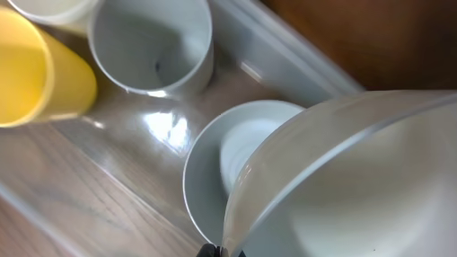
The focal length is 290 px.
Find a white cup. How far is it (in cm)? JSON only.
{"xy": [150, 34], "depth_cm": 24.1}
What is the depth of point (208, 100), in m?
0.264
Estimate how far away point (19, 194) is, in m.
0.291
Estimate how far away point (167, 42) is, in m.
0.259
